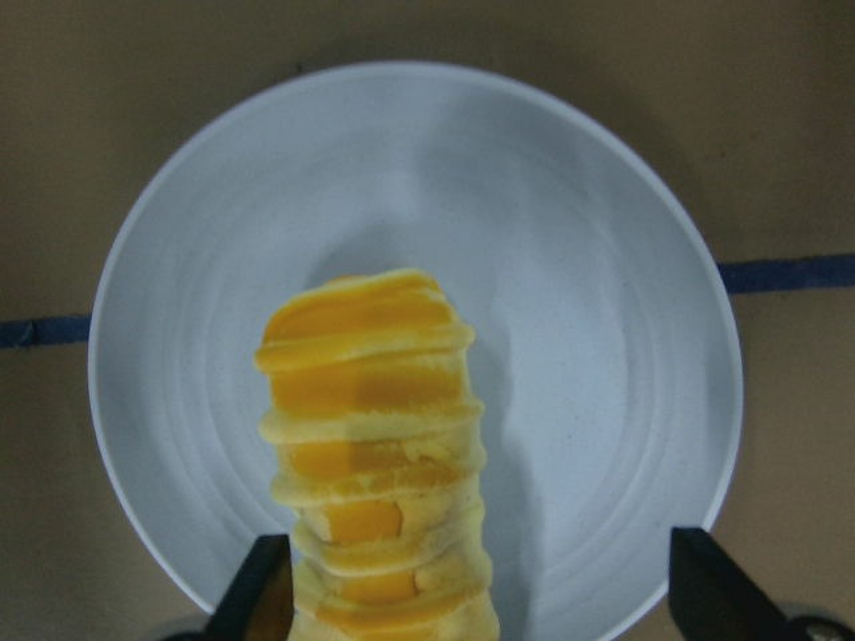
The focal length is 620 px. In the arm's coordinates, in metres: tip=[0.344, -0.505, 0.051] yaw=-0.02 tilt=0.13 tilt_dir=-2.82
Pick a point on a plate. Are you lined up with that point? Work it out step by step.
Plate: pixel (456, 172)
Spot straight below the gripper: (479, 512)
Offset right in the picture: about -0.007 m
Offset up in the picture: about 0.097 m
Picture right, in the arm's axes = (cos(yaw), sin(yaw)) = (cos(-0.02), sin(-0.02)) = (1.000, -0.020)
Picture up, in the arm's axes = (-sin(yaw), cos(yaw)) = (0.020, 1.000)
Move = offset right * picture right + offset up * picture up = -0.007 * (1.000, -0.020) + 0.097 * (0.020, 1.000) = (-0.005, 0.097) m
New position = tip + move = (0.344, -0.505) + (-0.005, 0.097) = (0.339, -0.408) m
Distance to move = sqrt((-0.005)^2 + 0.097^2) = 0.097 m
Lined up (within 0.02 m)? 0.097 >= 0.02, so no
